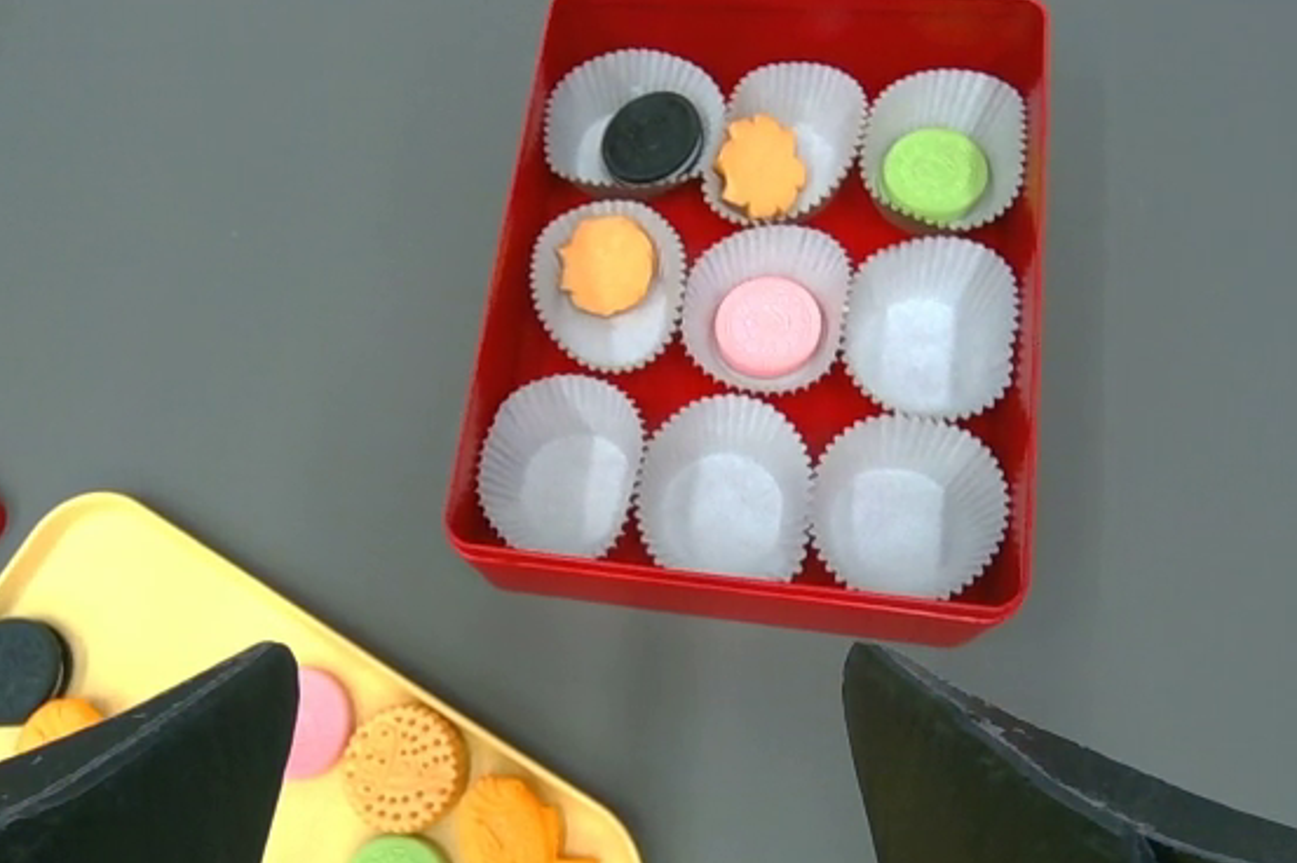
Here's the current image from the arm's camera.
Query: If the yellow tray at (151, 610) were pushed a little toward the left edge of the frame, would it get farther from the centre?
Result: Yes
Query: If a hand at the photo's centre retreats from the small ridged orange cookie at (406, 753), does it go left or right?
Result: Right
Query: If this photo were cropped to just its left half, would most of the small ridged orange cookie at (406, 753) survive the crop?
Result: Yes
